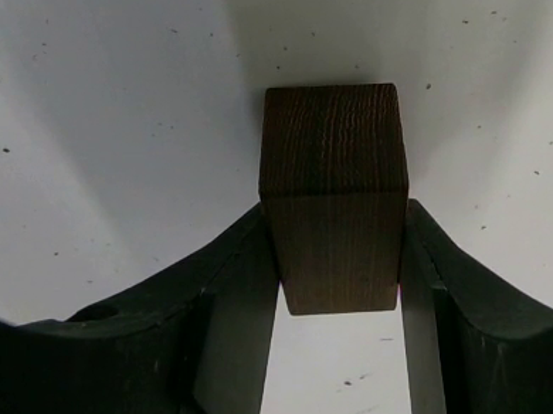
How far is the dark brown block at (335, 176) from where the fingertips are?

about 1.6 in

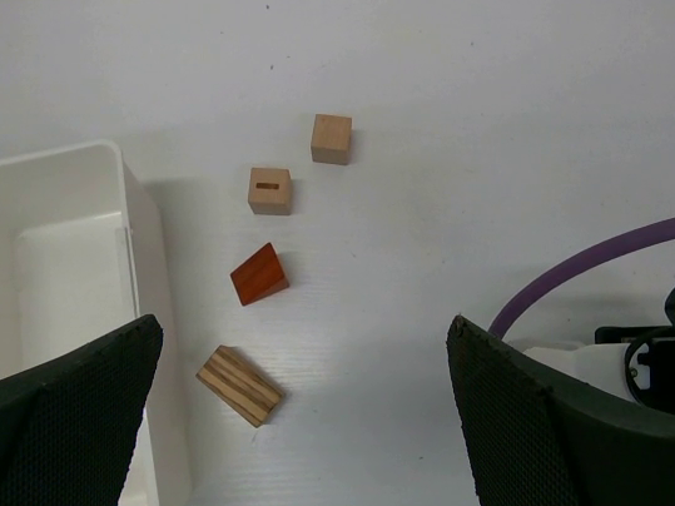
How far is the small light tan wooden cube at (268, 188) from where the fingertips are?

about 10.0 in

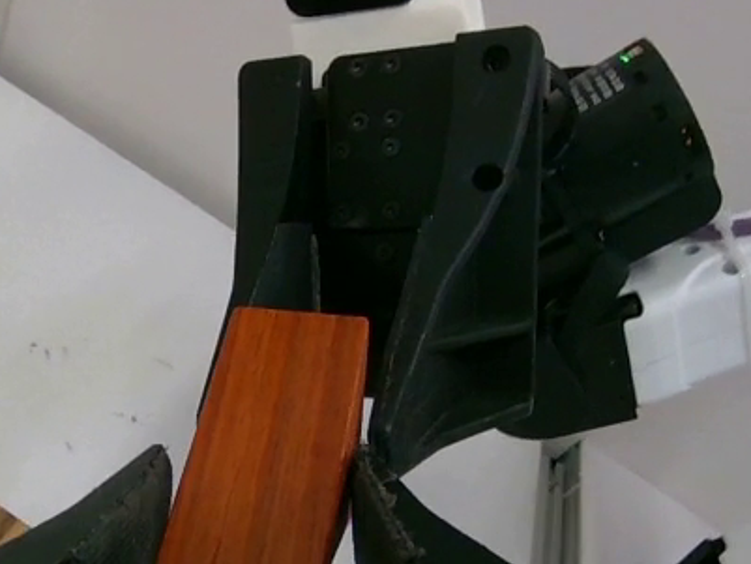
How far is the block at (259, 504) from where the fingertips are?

about 0.7 in

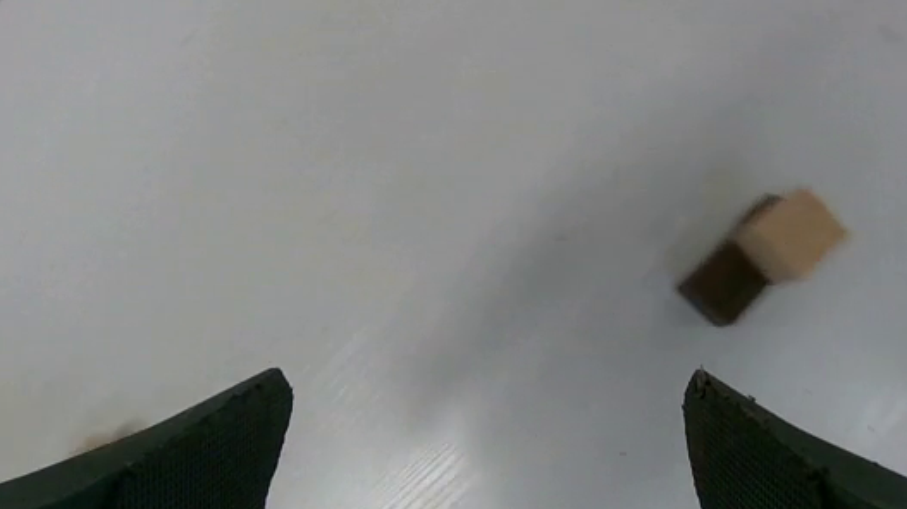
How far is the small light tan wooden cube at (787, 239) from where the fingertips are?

about 7.4 in

